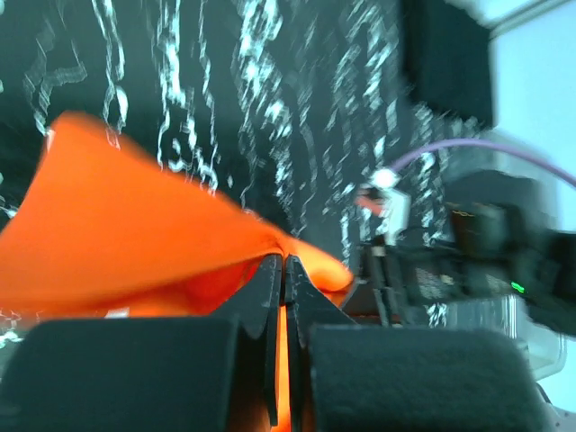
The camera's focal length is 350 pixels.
Q1. what depth is the surface at <19, 74> at
I need it in mm.
A1. approximately 292 mm

Q2. Please tell me the depth of the surface at <247, 76> as seen from the camera. I need it in mm.
A2. approximately 418 mm

Q3. Determine the distance from the surface at <247, 76> to the surface at <526, 133>. I need it in mm.
A3. approximately 680 mm

Q4. Give the depth of the surface at <499, 56> relative to the camera. I need it in mm.
A4. approximately 815 mm

Q5. What's the depth of the surface at <526, 133> in this frame? I need it in mm.
A5. approximately 774 mm

Q6. What's the depth to the surface at <430, 18>? I need it in mm.
A6. approximately 608 mm

